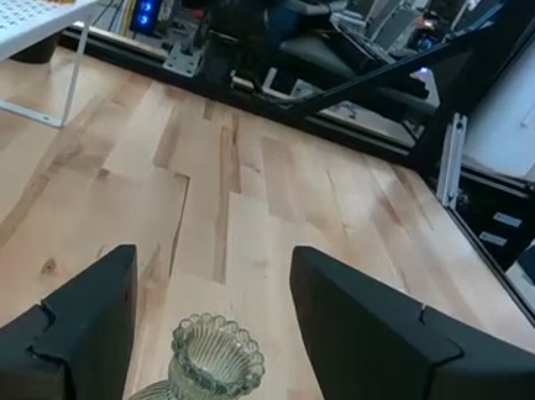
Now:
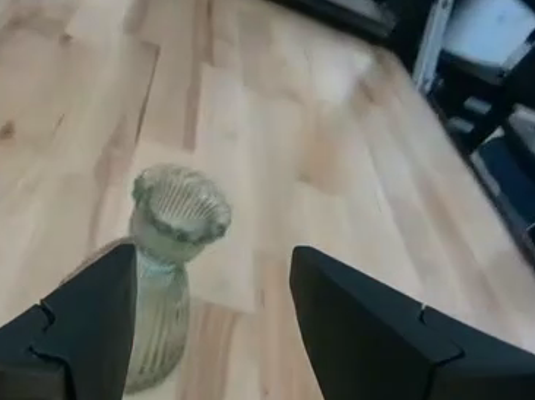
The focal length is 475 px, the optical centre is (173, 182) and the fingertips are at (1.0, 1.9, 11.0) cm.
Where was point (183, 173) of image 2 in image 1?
[218, 322]
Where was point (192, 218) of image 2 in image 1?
[227, 367]
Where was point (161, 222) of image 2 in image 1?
[199, 374]
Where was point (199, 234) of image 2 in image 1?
[235, 386]
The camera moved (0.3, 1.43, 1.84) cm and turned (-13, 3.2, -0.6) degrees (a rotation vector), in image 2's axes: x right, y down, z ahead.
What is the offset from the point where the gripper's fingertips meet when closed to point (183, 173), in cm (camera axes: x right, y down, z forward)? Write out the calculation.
In image 1: (218, 322)
Lens distortion: small
Corrected for the turn = (218, 322) rotated by (13, -3.2, 0.6) degrees = (189, 210)
Disparity in y = 210 - 173 = 37 px
Pixels from centre = 210 - 182 = 28 px
Depth = (focal length · move down - pixels from centre · move ahead) / disparity = (475 · 1.43 - 28 · 1.84) / 37 = (679.25 - 51.52) / 37 = 627.73 / 37 = 17.0 cm
Right of the camera = (x - centre x) · depth / focal length = (183 - 173) · 17.0 / 475 = 0.4 cm
Down from the camera = (y - centre y) · depth / focal length = (173 - 182) · 17.0 / 475 = -0.3 cm
Offset = (right, down, depth) - fingertips = (0.4, -0.3, 17.0) - (1.0, 1.9, 11.0) = (-0.6, -2.2, 6.0) cm
Between the fingers? no
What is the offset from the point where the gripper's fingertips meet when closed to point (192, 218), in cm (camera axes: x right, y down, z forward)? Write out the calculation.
In image 1: (227, 367)
Lens distortion: small
Corrected for the turn = (227, 367) rotated by (13, -3.2, 0.6) degrees = (197, 251)
Disparity in y = 251 - 218 = 33 px
Pixels from centre = 251 - 182 = 69 px
Depth = (focal length · move down - pixels from centre · move ahead) / disparity = (475 · 1.43 - 69 · 1.84) / 33 = (679.25 - 126.96) / 33 = 552.29 / 33 = 16.7 cm
Right of the camera = (x - centre x) · depth / focal length = (192 - 173) · 16.7 / 475 = 0.7 cm
Down from the camera = (y - centre y) · depth / focal length = (218 - 182) · 16.7 / 475 = 1.3 cm
Offset = (right, down, depth) - fingertips = (0.7, 1.3, 16.7) - (1.0, 1.9, 11.0) = (-0.3, -0.6, 5.7) cm
Between the fingers? no
